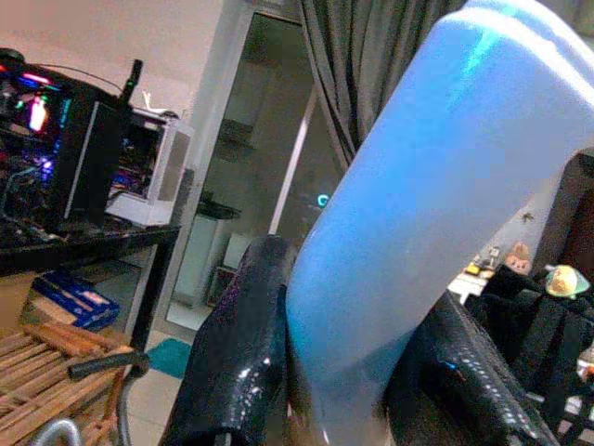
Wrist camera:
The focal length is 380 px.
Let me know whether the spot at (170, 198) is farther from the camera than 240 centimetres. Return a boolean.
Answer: False
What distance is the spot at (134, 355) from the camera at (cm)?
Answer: Its depth is about 92.4 centimetres.
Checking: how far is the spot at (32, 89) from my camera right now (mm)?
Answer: Estimated at 1018 millimetres.
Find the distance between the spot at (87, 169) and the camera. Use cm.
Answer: Approximately 97.2 centimetres.
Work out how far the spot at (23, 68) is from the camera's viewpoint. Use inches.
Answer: The camera is 39.0 inches from the spot at (23, 68).
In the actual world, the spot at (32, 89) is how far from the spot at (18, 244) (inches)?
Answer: My estimate is 18.3 inches.
